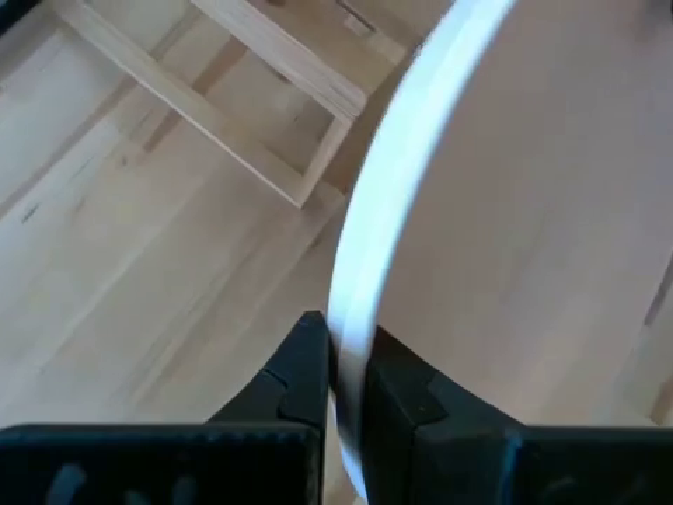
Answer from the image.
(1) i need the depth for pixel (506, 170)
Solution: Close to 140 mm.
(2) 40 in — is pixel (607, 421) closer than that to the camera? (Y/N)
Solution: Y
